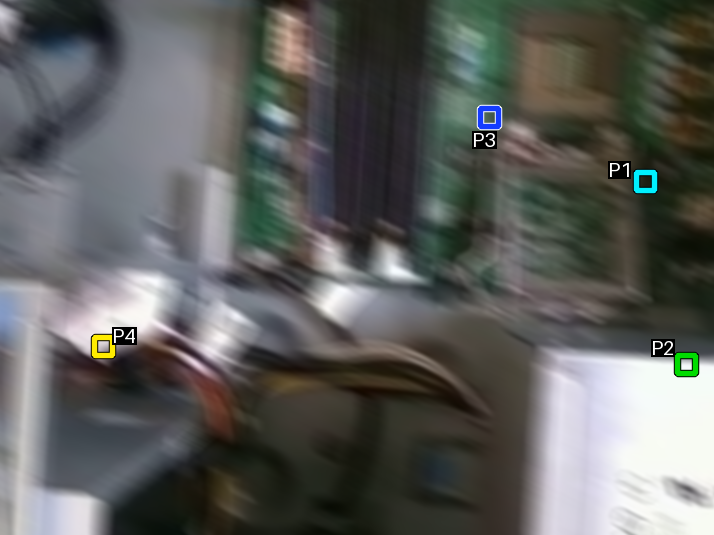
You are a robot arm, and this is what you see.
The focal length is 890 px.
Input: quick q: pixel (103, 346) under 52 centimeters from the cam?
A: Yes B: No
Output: A
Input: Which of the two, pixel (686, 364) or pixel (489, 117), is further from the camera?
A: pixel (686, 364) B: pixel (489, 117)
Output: B
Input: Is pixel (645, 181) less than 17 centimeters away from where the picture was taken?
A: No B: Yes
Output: A
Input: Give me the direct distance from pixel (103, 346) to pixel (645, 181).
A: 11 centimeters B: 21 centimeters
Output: B
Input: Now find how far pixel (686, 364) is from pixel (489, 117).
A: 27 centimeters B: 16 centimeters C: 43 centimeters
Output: B
